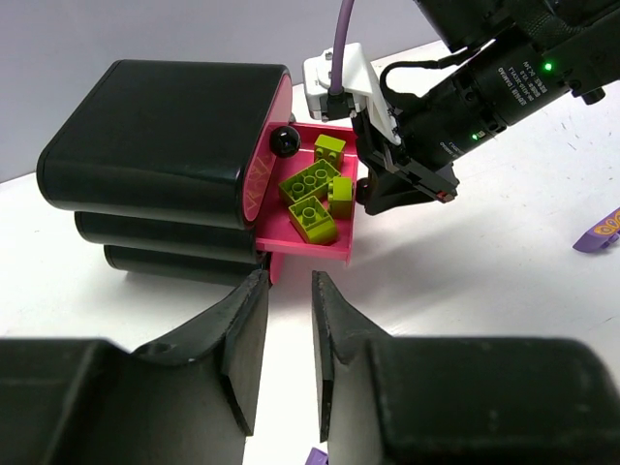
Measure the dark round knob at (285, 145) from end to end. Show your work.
Real size ≈ 2.9 cm
Edges: (285, 126), (285, 157)
Size in the image = 157 - 126 = 31 px
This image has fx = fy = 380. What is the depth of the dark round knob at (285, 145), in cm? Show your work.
Distance from the camera = focal length * real size / size in the image = 380 * 2.9 / 31 = 35.5 cm
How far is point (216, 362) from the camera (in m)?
0.072
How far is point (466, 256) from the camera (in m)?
0.451
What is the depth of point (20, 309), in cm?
46.4
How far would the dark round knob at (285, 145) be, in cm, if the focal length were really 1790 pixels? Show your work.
Distance from the camera = focal length * real size / size in the image = 1790 * 2.9 / 31 = 167.5 cm
